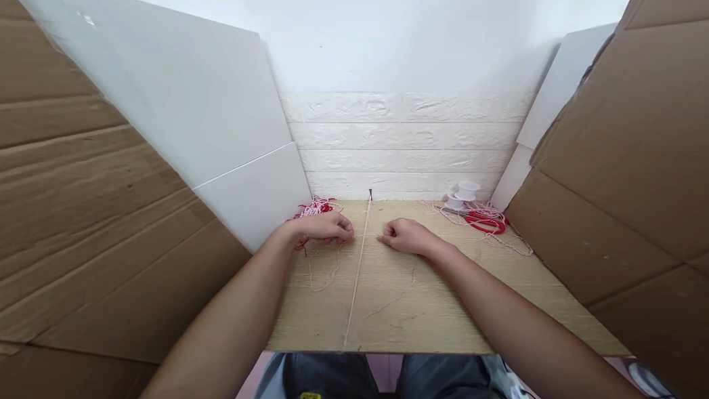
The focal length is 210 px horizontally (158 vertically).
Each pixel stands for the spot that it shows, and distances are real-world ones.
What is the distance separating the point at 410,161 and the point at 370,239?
0.25 metres

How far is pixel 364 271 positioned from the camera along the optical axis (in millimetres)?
391

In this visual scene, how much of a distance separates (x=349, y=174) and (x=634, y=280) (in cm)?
52.2

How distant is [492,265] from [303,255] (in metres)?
0.36

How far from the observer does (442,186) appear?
53.2cm

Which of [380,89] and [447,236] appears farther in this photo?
[447,236]

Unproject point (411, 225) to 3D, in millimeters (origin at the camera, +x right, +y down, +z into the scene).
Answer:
(106, 63, 388)

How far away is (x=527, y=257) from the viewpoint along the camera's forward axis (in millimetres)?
376

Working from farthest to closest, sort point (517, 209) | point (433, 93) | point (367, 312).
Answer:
point (517, 209) → point (433, 93) → point (367, 312)

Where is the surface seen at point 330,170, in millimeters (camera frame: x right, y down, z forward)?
(-57, -96, 538)

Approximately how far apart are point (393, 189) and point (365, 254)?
0.772ft

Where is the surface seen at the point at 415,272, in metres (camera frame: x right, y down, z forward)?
(0.110, 0.169, 0.377)

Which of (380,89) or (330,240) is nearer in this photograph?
(380,89)

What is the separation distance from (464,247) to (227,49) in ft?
1.99

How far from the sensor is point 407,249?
36.9cm

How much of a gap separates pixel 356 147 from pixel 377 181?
129 millimetres

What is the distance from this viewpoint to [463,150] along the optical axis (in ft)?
1.47

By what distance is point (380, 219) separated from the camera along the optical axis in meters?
0.51

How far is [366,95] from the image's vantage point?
389 mm

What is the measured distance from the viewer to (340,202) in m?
0.61

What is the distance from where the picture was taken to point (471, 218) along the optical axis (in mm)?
481

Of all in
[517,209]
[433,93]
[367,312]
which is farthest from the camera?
[517,209]
